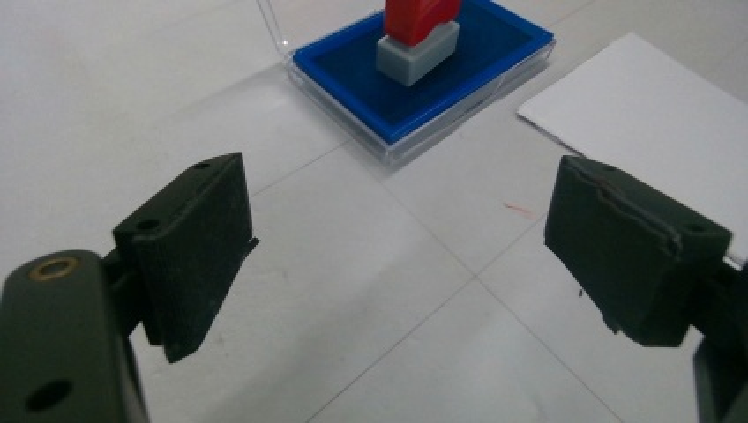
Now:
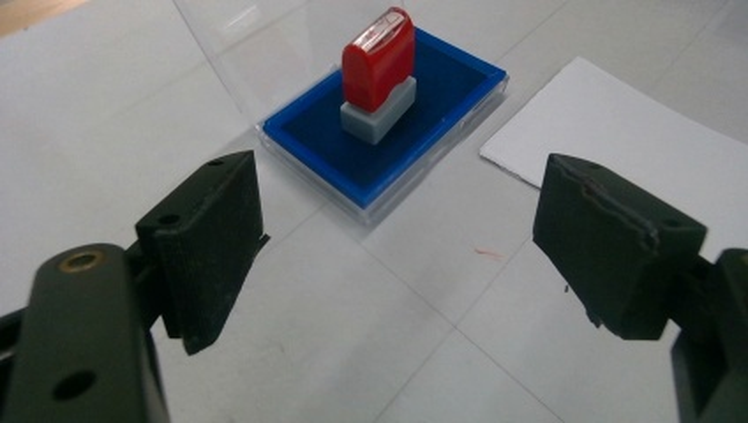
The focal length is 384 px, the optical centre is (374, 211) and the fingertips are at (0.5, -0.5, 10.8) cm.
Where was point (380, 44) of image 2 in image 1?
out of view
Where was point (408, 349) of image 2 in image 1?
[422, 293]
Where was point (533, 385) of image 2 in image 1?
[556, 345]
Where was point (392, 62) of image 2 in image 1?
[438, 1]
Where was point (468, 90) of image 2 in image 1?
[512, 48]
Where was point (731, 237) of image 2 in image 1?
out of view
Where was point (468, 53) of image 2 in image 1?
[515, 14]
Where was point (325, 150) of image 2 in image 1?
[356, 86]
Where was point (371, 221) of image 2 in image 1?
[396, 162]
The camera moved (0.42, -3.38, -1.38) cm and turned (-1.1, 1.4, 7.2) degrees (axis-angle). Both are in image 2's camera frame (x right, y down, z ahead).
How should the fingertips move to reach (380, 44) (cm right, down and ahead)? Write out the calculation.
Same point in image 1: out of view, so can't triangulate
Estimated depth ≈ 18.5 cm
Right of the camera = (x - centre x) * depth / focal length = (380 - 374) * 18.5 / 384 = 0.3 cm
Down from the camera = (y - centre y) * depth / focal length = (44 - 211) * 18.5 / 384 = -8.0 cm
Offset = (right, down, depth) - fingertips = (0.3, -8.0, 18.5) - (0.5, -0.5, 10.8) = (-0.2, -7.5, 7.7) cm
Is that point where the fingertips would close? no
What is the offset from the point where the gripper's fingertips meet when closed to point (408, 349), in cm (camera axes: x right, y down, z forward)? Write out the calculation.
Same point in image 1: (422, 293)
Lens distortion: small
With the camera's turn undone = (422, 293) rotated by (1.1, -1.4, -7.2) degrees = (422, 279)
Shift in y = 279 - 349 = -70 px
Pixels from centre = 279 - 211 = 68 px
Depth = (focal length * move down - pixels from centre * move ahead) / shift = (384 * (-3.38) - 68 * (-1.38)) / (-70) = (-1297.92 - (-93.84)) / (-70) = -1204.08 / (-70) = 17.2 cm
Right of the camera = (x - centre x) * depth / focal length = (408 - 374) * 17.2 / 384 = 1.5 cm
Down from the camera = (y - centre y) * depth / focal length = (349 - 211) * 17.2 / 384 = 6.2 cm
Offset = (right, down, depth) - fingertips = (1.5, 6.2, 17.2) - (0.5, -0.5, 10.8) = (1.0, 6.7, 6.4) cm
Is that point where the fingertips would close? no
